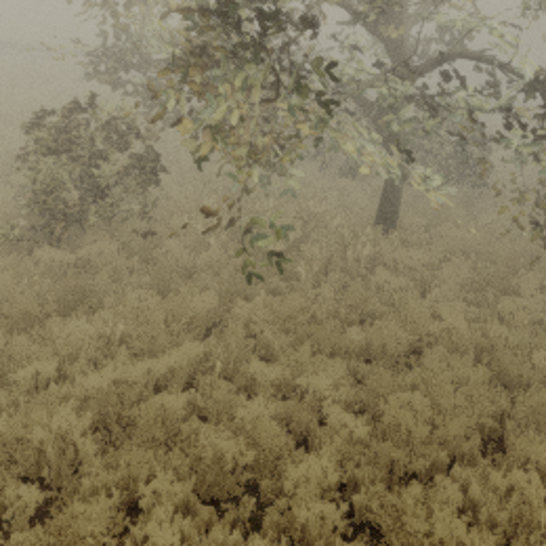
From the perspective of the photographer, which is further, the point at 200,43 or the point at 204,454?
the point at 200,43

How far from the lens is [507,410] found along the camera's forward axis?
8.62m

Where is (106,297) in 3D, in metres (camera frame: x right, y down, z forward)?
(-2.35, 0.23, 10.80)

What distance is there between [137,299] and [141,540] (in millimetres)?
4421

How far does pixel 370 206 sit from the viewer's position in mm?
15807

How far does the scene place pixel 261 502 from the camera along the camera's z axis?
7.41 metres

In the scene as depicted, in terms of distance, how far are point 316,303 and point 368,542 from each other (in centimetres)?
471

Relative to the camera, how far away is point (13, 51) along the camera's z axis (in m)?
33.6

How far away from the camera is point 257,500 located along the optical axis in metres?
7.43

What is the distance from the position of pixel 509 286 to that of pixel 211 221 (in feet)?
20.1

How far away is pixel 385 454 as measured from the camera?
732cm

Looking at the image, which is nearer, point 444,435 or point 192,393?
point 444,435

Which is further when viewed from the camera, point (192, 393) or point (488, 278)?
point (488, 278)

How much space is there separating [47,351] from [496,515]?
5381 mm

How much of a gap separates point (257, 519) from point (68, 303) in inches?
185

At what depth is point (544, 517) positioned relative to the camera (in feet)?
21.7

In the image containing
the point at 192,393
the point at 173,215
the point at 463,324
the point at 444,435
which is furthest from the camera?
the point at 173,215

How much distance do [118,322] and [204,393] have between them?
2225mm

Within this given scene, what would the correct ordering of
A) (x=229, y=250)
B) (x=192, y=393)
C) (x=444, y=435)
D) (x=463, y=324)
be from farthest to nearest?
(x=229, y=250)
(x=463, y=324)
(x=192, y=393)
(x=444, y=435)

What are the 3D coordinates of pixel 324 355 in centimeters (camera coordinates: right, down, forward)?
(74, 101, 930)

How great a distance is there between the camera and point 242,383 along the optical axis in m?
8.98

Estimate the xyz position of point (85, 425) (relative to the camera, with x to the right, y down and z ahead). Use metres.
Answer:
(-1.75, 1.37, 7.54)

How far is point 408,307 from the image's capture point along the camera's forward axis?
10935 millimetres
